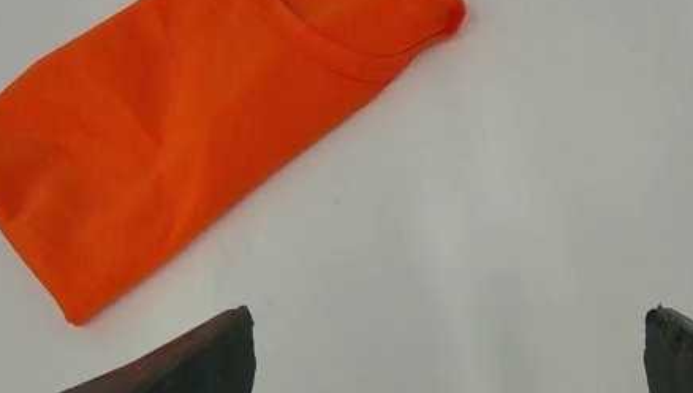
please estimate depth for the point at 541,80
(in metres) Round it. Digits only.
0.41

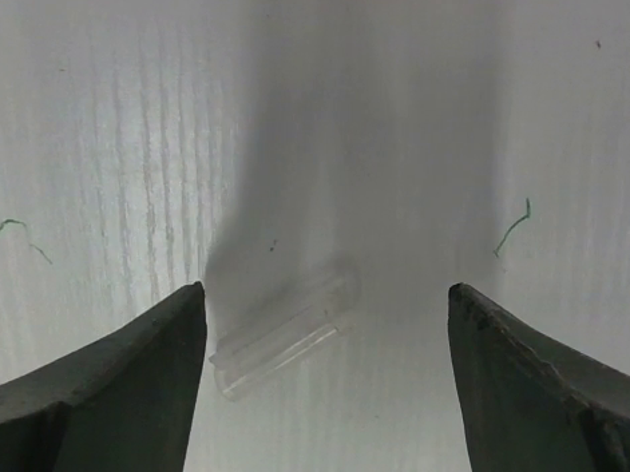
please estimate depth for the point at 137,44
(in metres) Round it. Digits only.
0.14

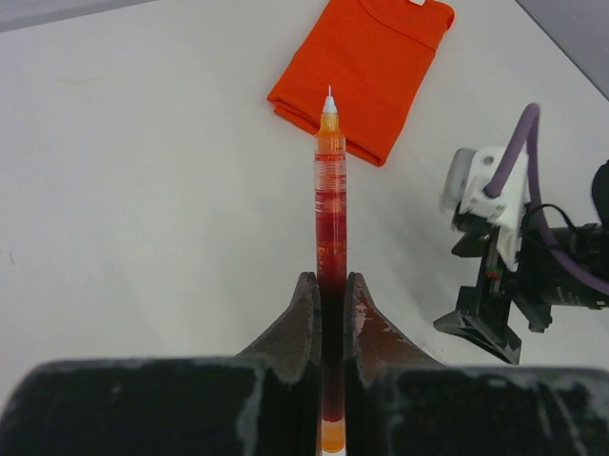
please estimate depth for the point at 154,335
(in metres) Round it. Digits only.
0.36

